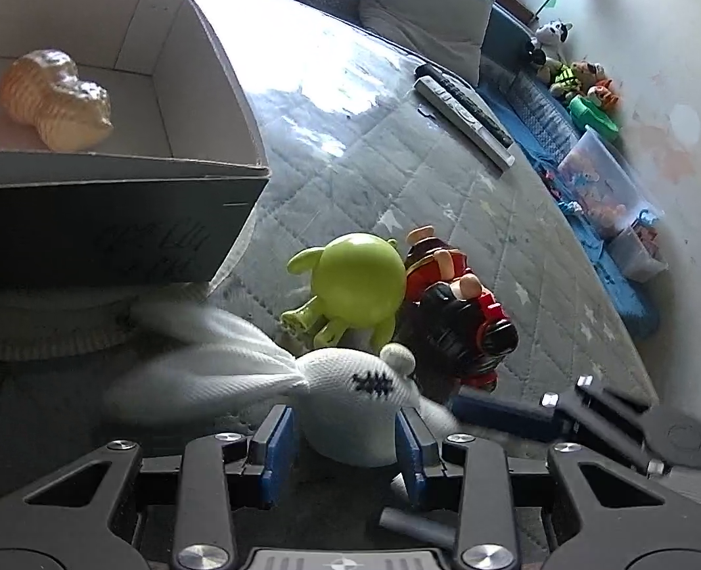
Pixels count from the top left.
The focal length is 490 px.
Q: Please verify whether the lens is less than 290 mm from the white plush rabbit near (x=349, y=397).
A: Yes
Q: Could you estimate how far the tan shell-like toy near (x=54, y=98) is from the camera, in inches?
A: Its depth is about 7.6 in.
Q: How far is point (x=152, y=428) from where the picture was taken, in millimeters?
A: The depth is 174 mm.
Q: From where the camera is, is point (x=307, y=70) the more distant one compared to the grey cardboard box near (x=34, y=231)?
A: Yes
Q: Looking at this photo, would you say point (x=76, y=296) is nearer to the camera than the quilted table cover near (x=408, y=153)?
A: Yes
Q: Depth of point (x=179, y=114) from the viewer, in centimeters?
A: That's 26.6 cm.
